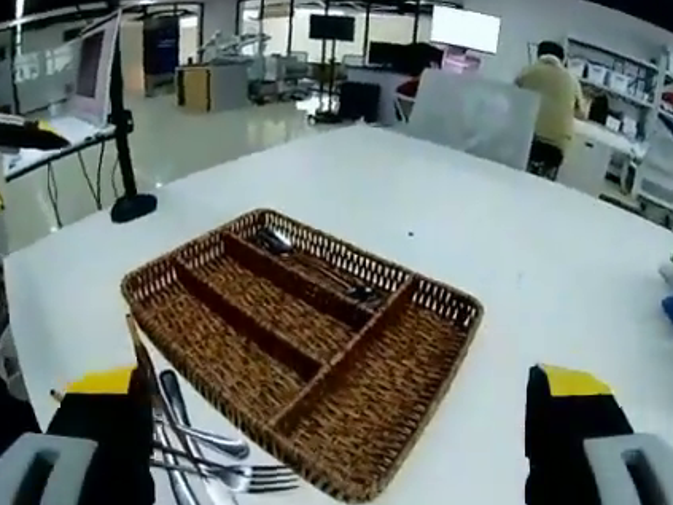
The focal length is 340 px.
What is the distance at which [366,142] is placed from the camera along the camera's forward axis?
1.03 metres

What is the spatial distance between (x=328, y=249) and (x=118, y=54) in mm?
686

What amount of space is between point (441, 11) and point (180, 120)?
12.529 feet

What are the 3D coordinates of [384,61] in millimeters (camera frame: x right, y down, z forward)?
(743, -2896, 4518)

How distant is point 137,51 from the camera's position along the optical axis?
4.67 m

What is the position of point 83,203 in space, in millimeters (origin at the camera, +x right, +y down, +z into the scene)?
(-2135, -376, 2240)

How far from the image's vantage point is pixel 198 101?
4.48 metres

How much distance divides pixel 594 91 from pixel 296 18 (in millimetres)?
5496

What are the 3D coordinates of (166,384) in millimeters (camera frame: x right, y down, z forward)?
(-171, 137, 292)

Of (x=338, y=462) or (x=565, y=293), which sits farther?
(x=565, y=293)

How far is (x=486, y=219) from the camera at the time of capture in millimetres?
640

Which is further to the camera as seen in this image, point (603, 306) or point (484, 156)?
point (484, 156)

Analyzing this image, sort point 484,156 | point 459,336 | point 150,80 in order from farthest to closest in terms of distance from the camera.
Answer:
1. point 150,80
2. point 484,156
3. point 459,336

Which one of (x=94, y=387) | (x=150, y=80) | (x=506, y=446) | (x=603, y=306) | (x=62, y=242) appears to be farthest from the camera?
(x=150, y=80)

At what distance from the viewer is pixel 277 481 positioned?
22.9 cm

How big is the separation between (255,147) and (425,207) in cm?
305.1

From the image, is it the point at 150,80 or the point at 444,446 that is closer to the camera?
the point at 444,446

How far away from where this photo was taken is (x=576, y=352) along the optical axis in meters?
0.35

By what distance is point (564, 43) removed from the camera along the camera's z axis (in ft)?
12.54

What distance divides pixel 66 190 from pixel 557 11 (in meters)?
7.27

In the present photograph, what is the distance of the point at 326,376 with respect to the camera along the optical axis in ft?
0.93

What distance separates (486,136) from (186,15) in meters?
6.68

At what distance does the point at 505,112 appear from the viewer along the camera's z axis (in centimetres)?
95.7
